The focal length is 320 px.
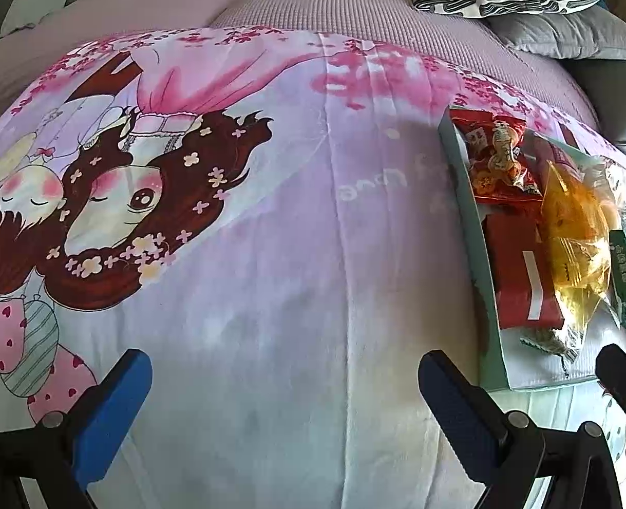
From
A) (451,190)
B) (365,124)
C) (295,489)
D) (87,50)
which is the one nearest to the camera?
(295,489)

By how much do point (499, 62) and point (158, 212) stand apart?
0.518 metres

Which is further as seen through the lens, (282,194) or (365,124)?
(365,124)

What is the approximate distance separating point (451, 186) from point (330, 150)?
0.101 m

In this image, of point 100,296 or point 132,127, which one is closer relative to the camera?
point 100,296

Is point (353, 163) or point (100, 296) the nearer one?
point (100, 296)

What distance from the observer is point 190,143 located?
0.234 m

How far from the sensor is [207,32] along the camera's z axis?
0.337 meters

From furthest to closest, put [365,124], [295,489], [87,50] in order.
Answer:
1. [87,50]
2. [365,124]
3. [295,489]

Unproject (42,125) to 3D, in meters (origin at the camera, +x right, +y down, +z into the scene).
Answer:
(-0.288, -0.145, 0.226)

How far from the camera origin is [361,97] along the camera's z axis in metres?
0.274

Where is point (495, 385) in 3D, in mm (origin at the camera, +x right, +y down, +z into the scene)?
(106, 73, 146)

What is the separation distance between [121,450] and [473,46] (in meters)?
0.624

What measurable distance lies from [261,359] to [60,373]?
0.135 m

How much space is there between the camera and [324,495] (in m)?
0.132

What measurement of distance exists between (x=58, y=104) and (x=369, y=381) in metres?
0.412

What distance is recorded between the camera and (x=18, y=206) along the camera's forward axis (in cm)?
18.7

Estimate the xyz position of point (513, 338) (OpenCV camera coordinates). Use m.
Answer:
(0.136, 0.054, 0.176)

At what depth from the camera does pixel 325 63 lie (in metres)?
0.297

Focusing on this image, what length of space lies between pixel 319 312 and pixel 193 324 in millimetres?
74

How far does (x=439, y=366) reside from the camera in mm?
94

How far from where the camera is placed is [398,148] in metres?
0.244

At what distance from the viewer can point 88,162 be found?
0.712 ft
